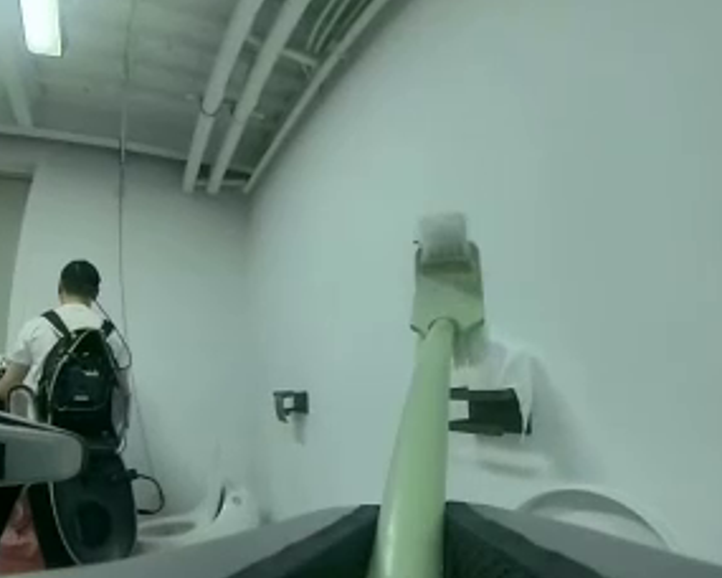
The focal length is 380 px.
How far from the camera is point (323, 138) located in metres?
1.691

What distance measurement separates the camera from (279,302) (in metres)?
1.988

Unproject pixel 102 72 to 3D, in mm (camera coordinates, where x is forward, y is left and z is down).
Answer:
(1904, 1520, -1248)

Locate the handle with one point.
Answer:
(396,561)

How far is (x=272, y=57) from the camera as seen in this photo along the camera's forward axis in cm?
152.9

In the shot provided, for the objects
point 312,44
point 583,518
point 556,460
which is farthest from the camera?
point 312,44

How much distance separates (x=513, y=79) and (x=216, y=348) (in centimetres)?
228.0

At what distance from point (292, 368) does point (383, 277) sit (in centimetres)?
83.8

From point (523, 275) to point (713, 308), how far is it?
36.6 centimetres

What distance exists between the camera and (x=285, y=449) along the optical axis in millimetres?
1847

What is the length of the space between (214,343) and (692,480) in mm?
2518

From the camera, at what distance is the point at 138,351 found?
2.241 m

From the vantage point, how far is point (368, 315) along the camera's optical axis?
1236mm

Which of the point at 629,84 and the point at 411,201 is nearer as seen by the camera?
the point at 629,84

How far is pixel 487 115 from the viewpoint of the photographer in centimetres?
84.4

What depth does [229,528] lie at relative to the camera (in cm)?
158.0

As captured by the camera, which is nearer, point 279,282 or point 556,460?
point 556,460

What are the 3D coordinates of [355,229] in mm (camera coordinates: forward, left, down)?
(1348, 20, -211)
